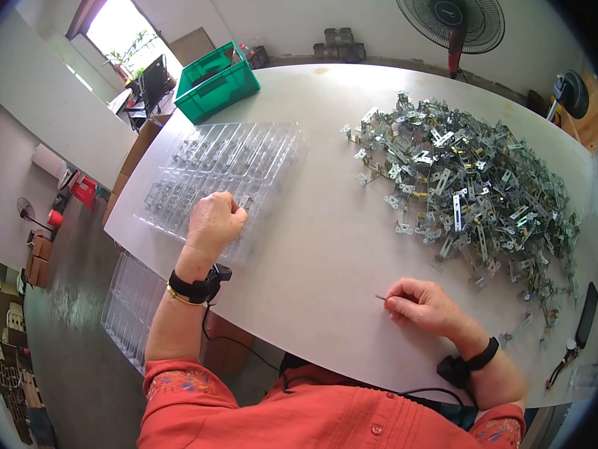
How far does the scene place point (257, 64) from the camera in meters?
2.302

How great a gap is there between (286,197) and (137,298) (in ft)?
2.007

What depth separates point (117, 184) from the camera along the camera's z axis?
146.1 centimetres

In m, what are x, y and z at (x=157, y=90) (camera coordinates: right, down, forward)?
(-1.667, -1.650, 2.037)

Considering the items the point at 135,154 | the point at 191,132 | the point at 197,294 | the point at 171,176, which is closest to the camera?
the point at 197,294

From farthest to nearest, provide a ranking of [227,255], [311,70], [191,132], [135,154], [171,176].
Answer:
[135,154] > [311,70] > [191,132] > [171,176] > [227,255]

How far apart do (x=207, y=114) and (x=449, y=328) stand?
933 millimetres

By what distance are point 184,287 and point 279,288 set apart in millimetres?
193

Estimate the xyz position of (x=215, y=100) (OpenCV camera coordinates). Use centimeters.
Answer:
(-29.5, -45.6, 71.7)

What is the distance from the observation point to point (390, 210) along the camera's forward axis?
44.0 centimetres

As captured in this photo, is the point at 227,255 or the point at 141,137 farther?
the point at 141,137

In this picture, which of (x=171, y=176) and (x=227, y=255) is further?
(x=171, y=176)

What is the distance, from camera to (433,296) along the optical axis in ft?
0.934

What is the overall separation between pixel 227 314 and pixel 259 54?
2980 millimetres

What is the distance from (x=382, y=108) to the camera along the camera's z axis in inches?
21.41

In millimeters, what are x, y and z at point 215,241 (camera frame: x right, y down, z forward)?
(-118, 23, 309)

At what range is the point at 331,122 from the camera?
23.17 inches

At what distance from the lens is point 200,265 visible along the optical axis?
0.962 feet

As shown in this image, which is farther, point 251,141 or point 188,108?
point 188,108

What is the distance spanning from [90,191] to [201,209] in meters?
3.801

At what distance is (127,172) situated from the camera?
147.2 centimetres

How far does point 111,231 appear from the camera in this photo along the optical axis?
0.693 m

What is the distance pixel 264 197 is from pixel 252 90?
1.763ft
